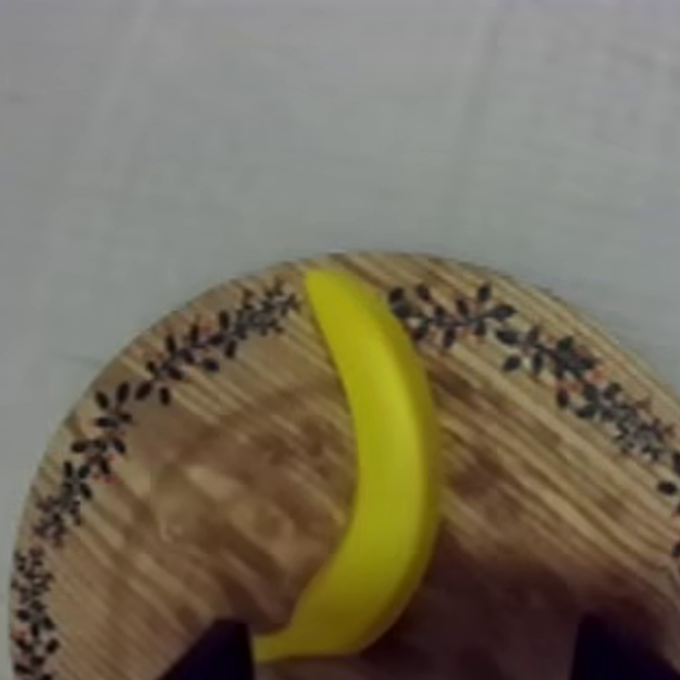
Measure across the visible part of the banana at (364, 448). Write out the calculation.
Real size: about 14.5 cm
Endpoints: (335, 654), (385, 304)
Size in the image = sqrt((385 - 335)^2 + (654 - 304)^2) = 354 px
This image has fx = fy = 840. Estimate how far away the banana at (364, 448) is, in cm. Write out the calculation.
Distance = focal length * real size / size in the image = 840 * 14.5 / 354 = 34.4 cm
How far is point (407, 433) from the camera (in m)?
0.326
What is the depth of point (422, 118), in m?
0.363
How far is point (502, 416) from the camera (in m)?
0.339
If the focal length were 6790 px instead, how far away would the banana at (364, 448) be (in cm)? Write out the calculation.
Distance = focal length * real size / size in the image = 6790 * 14.5 / 354 = 278.1 cm
